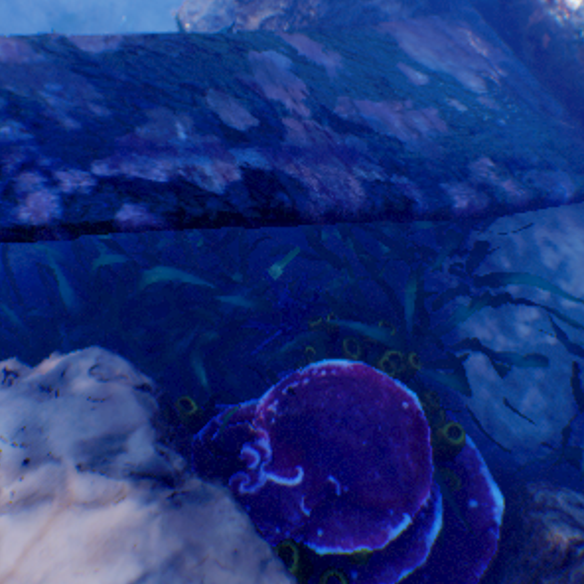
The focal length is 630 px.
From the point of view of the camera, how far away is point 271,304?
5097 mm

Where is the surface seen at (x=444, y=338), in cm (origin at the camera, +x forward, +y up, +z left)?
(503, -32, -120)

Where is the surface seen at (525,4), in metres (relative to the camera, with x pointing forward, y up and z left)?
(6.08, 2.97, -2.42)

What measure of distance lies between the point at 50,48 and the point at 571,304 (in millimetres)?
4374

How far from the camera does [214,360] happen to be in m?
4.71

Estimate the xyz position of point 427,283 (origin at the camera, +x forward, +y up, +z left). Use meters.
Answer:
(5.33, 0.11, -1.14)

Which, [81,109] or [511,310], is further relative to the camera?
[511,310]

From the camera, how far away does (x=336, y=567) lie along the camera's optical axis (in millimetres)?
3725

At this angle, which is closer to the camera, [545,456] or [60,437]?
[60,437]

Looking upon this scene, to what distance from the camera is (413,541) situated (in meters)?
3.81

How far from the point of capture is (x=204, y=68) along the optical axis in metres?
4.49

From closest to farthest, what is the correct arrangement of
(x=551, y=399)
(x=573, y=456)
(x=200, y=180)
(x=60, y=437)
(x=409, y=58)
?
(x=60, y=437) → (x=200, y=180) → (x=573, y=456) → (x=551, y=399) → (x=409, y=58)

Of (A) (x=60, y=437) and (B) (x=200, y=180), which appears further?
(B) (x=200, y=180)

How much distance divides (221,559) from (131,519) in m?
0.43

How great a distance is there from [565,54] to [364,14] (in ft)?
6.77

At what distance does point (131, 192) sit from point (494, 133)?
3.64m

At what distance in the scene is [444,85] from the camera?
5807mm

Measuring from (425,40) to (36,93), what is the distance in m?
4.20

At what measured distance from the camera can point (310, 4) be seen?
20.4 feet

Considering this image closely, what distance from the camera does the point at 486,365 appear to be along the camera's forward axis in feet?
16.1

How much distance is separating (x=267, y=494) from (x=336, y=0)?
16.0ft

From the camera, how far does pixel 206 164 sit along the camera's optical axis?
3687mm

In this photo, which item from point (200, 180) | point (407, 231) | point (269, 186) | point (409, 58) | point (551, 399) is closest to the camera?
point (200, 180)
